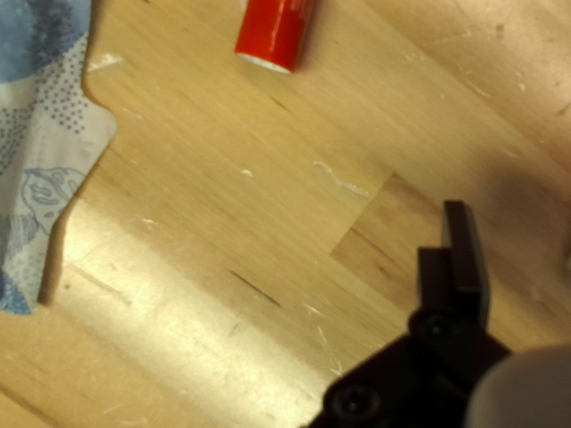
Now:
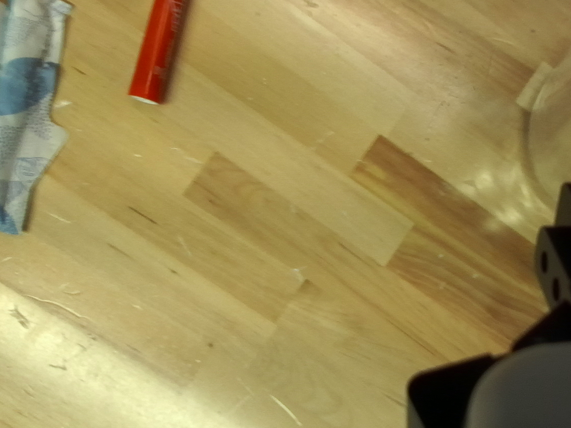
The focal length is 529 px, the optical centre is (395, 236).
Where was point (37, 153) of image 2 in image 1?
[60, 159]
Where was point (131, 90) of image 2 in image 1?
[240, 43]
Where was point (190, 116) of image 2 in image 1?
[351, 101]
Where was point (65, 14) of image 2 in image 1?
out of view
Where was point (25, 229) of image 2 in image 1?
[42, 303]
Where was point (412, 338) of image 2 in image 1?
out of view
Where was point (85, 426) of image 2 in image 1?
out of view
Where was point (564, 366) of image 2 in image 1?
on the gripper
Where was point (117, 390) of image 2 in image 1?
out of view
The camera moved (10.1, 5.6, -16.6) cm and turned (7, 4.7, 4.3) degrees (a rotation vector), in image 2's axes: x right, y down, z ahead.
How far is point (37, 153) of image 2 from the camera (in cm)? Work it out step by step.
In image 1: (60, 159)
Lens distortion: small
Without the rotation = (60, 159) rotated by (-7, -4.7, -4.3) degrees = (-4, 250)
Shift in y = 250 - 153 = 97 px
Pixels from centre = 250 - 236 = 14 px
Depth = (focal length * move down - pixels from centre * move ahead) / shift = (529 * 5.6 - 14 * (-16.6)) / 97 = (2962.4 - (-232.4)) / 97 = 3194.8 / 97 = 32.9 cm
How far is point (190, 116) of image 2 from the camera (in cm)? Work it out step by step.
In image 1: (351, 101)
Lens distortion: small
Without the rotation = (351, 101) rotated by (-7, -4.7, -4.3) degrees = (301, 172)
Shift in x = 301 - 190 = 111 px
Pixels from centre = 301 - 395 = -94 px
Depth = (focal length * move right - pixels from centre * move ahead) / shift = (529 * 10.1 - (-94) * (-16.6)) / 111 = (5342.9 - 1560.4) / 111 = 3782.5 / 111 = 34.1 cm
